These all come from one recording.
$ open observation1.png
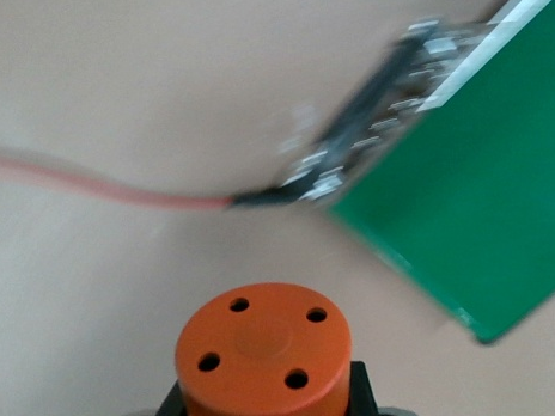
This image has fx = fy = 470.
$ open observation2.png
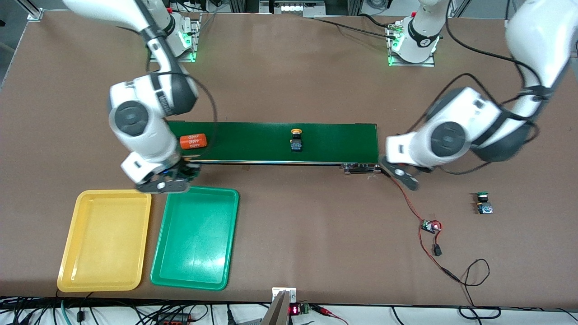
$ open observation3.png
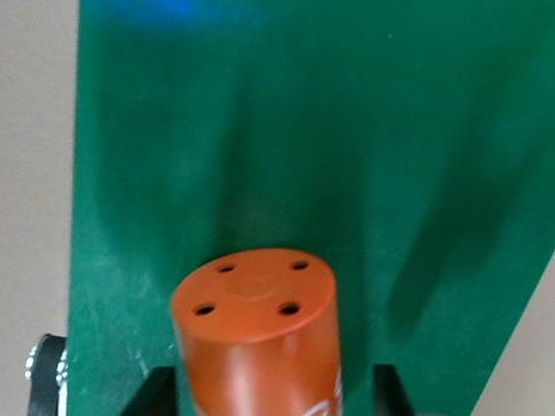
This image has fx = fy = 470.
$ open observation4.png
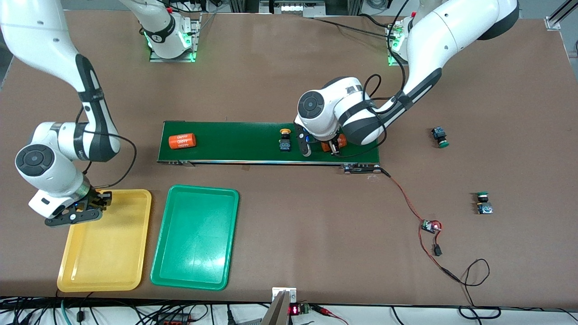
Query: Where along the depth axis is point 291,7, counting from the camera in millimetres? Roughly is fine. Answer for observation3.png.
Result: Roughly 116 millimetres from the viewpoint.
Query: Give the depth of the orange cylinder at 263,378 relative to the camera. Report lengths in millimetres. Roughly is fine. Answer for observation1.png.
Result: 109 millimetres, roughly.
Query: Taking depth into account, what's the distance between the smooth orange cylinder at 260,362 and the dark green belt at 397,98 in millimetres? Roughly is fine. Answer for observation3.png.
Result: 78 millimetres or so.
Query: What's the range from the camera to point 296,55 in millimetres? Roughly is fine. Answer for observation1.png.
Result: 295 millimetres or so.
